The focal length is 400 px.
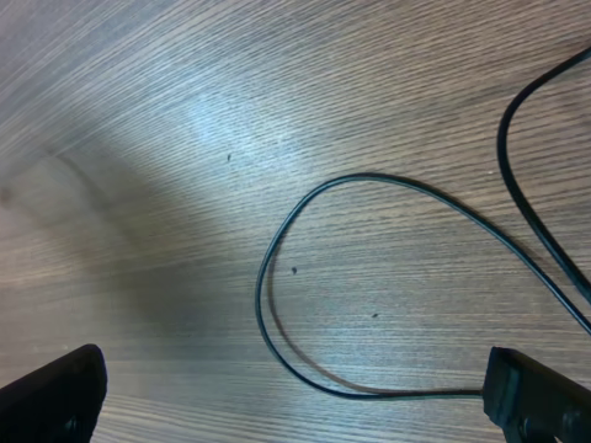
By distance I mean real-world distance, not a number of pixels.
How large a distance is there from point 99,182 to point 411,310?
0.24 metres

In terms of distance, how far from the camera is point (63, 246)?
34.9 centimetres

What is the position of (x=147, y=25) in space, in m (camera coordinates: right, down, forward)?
(-0.090, -0.120, 0.243)

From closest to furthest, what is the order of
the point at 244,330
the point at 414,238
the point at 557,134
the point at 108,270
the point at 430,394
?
1. the point at 557,134
2. the point at 414,238
3. the point at 430,394
4. the point at 244,330
5. the point at 108,270

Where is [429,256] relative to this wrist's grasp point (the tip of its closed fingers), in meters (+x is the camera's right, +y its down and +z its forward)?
(0.067, -0.017, 0.107)

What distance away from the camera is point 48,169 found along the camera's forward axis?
328 mm

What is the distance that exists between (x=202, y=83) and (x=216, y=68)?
0.044 feet

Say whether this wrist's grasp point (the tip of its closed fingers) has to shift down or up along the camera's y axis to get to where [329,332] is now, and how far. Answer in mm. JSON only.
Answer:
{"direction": "down", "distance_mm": 33}

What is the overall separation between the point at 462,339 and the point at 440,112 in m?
0.12

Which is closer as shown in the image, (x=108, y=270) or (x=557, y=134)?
(x=557, y=134)

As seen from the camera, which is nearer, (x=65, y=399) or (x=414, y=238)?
(x=65, y=399)

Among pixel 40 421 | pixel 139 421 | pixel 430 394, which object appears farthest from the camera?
pixel 139 421

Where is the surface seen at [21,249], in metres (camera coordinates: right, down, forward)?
(-0.261, 0.026, 0.382)

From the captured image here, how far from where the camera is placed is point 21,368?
45.4cm

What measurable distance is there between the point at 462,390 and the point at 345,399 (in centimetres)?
7.4

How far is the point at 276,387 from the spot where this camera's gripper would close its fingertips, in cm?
20.0

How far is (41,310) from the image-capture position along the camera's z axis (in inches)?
15.64

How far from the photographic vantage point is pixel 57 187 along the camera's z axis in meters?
0.33

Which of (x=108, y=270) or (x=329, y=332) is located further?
(x=108, y=270)

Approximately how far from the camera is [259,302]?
259mm

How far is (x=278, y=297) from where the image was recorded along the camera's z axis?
0.25 metres

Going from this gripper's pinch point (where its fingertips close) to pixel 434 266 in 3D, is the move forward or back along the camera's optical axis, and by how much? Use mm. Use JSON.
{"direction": "forward", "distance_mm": 107}

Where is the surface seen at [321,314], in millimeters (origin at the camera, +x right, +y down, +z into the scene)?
(16, 56, 243)

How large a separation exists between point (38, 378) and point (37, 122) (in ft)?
1.02

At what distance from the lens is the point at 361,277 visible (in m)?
0.22

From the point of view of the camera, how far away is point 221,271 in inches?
10.67

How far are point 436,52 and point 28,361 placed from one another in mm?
500
